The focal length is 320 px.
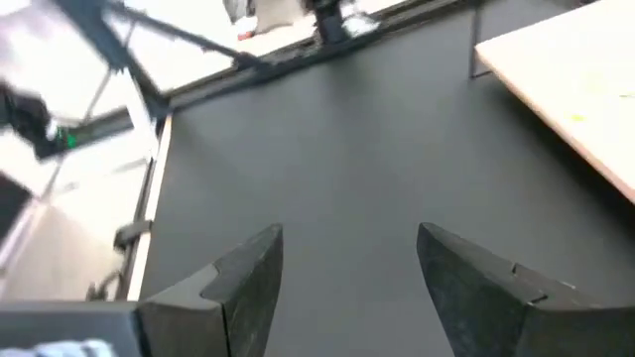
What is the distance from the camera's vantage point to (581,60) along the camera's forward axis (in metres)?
0.354

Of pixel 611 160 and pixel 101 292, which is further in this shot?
pixel 101 292

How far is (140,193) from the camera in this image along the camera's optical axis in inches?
19.85

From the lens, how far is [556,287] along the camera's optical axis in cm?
6.3

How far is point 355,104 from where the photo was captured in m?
0.489

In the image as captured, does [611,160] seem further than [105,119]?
No

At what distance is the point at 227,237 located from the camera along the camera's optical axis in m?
0.400

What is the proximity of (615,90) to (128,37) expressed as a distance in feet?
2.165

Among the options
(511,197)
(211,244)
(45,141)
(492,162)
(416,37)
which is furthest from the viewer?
(45,141)

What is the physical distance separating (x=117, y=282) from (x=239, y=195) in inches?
7.34

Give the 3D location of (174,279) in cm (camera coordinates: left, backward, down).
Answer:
(17.4, -38.4, 11.9)

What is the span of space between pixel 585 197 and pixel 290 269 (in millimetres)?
303

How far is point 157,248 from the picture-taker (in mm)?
423

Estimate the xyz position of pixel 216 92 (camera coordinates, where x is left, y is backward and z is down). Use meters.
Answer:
(0.195, -0.611, -0.167)

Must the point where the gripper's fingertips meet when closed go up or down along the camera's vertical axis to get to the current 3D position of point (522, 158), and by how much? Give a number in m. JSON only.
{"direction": "up", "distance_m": 0.043}

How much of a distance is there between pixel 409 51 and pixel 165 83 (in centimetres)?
47.0

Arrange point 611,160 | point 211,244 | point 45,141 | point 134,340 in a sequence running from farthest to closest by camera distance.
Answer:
point 45,141
point 211,244
point 611,160
point 134,340

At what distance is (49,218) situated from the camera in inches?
21.00

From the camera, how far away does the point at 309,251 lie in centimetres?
35.6

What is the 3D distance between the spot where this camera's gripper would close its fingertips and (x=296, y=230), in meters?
0.275

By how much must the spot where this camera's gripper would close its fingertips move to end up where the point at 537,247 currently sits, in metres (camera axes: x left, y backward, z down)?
(-0.190, -0.183, 0.043)

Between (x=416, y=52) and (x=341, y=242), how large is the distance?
0.357 meters

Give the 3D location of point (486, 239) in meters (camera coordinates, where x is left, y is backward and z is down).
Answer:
(-0.162, -0.309, 0.057)

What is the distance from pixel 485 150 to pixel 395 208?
5.06 inches

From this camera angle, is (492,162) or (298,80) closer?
(492,162)

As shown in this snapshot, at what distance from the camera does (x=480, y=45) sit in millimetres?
419

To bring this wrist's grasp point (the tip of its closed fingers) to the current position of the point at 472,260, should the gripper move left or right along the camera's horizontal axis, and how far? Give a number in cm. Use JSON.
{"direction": "right", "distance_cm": 2.6}
